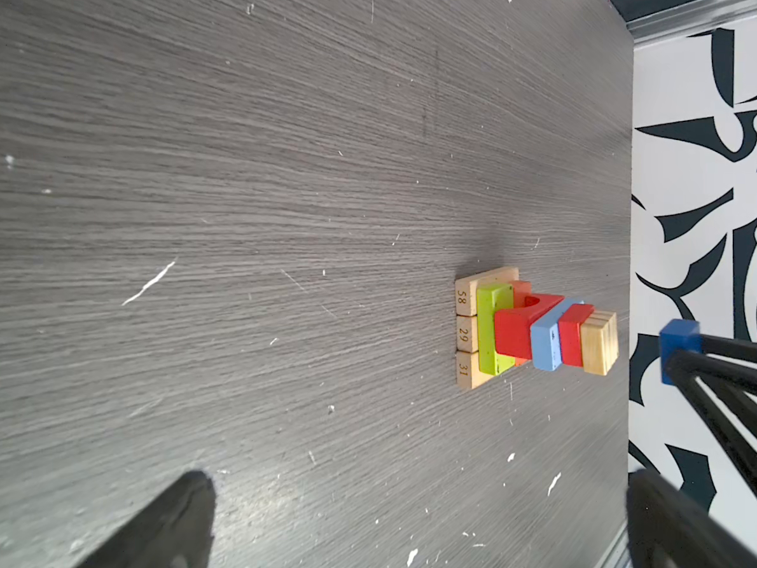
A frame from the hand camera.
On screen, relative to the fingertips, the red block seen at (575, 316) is higher.
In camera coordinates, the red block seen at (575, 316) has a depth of 28 centimetres.
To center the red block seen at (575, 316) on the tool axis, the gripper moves 11 centimetres right and 7 centimetres down.
